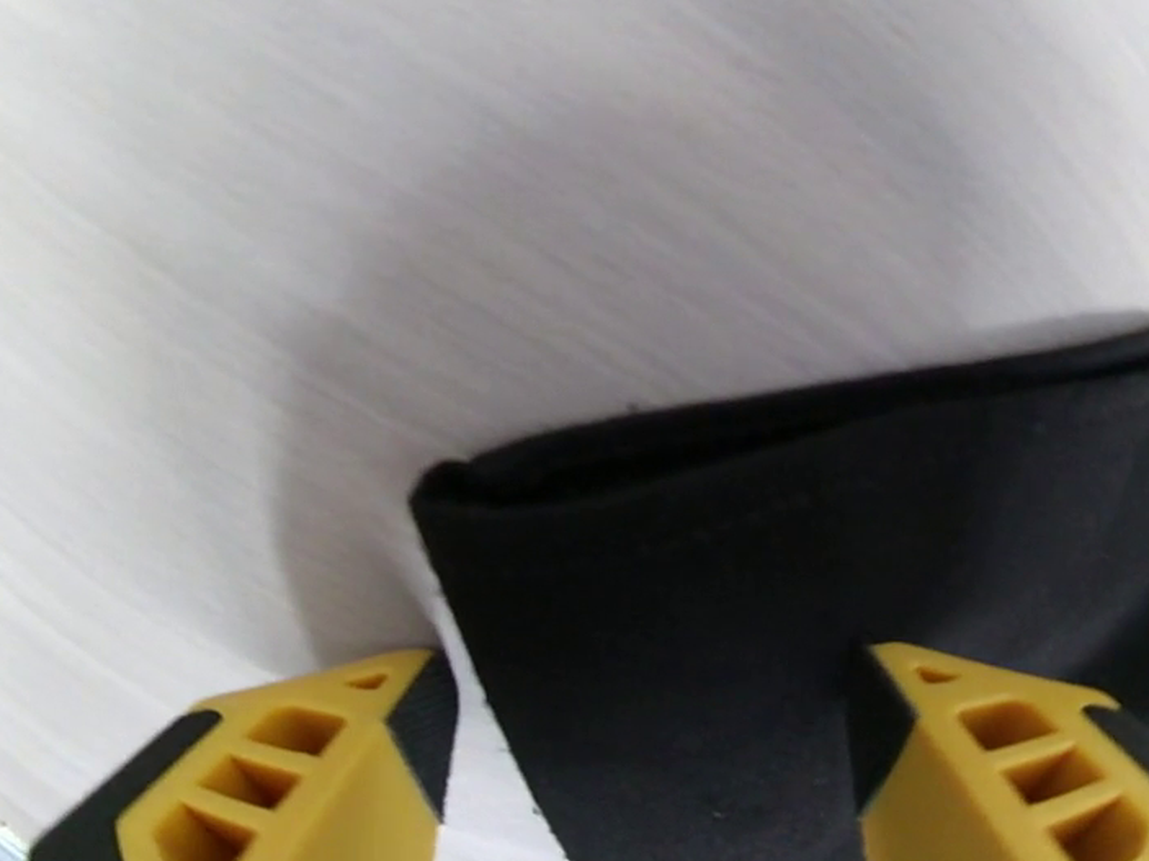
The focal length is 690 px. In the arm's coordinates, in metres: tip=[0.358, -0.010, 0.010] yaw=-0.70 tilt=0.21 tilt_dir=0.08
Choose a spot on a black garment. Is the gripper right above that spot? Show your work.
Black garment: at (867, 535)
Going straight down, the gripper lands at: (645, 697)
Gap right in the picture ≈ 0.029 m
Gap up in the picture ≈ 0.027 m
Picture right, in the arm's axes = (cos(yaw), sin(yaw)) = (cos(-0.70), sin(-0.70)) = (0.765, -0.644)
Picture up, in the arm's axes = (-sin(yaw), cos(yaw)) = (0.644, 0.765)
Move = gap right × picture right + gap up × picture up = 0.029 × (0.765, -0.644) + 0.027 × (0.644, 0.765) = (0.040, 0.002) m
New position = tip + move = (0.358, -0.010) + (0.040, 0.002) = (0.398, -0.008) m
Length of the move = √(0.040² + 0.002²) = 0.040 m
Lined up (within 0.02 m)? 0.040 ≥ 0.02, so no
